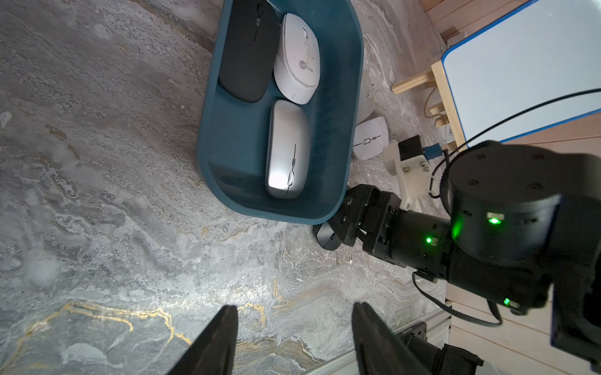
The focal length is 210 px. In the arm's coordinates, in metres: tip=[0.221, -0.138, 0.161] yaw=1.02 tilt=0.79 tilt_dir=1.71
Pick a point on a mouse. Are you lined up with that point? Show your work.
Mouse: at (289, 147)
Where the gripper would land if it went straight down: (205, 245)
Gap right in the image ≈ 0.081 m
Gap up in the image ≈ 0.097 m
Image right, in the arm's axes = (cos(yaw), sin(yaw)) = (cos(1.02), sin(1.02)) = (0.523, 0.852)
Image up, in the arm's axes = (-sin(yaw), cos(yaw)) = (-0.852, 0.523)
Move = gap right * image right + gap up * image up = 0.081 * (0.523, 0.852) + 0.097 * (-0.852, 0.523) = (-0.040, 0.120) m
Goal = tip + move = (0.221, -0.138) + (-0.040, 0.120) = (0.181, -0.018) m
Length of the move = sqrt((-0.040)^2 + 0.120^2) = 0.126 m
Lined up (within 0.02 m)? 0.126 >= 0.02, so no
